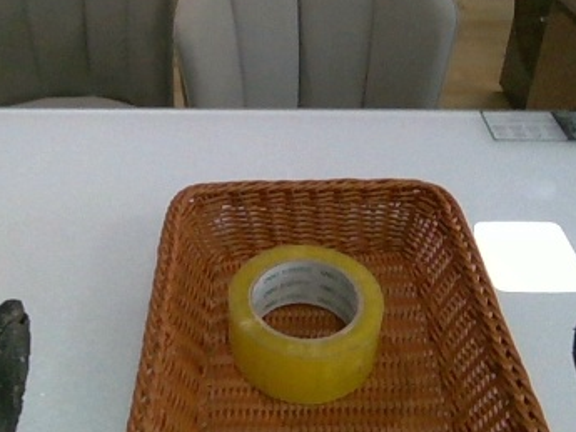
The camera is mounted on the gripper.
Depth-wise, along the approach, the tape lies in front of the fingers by 24.6 centimetres.
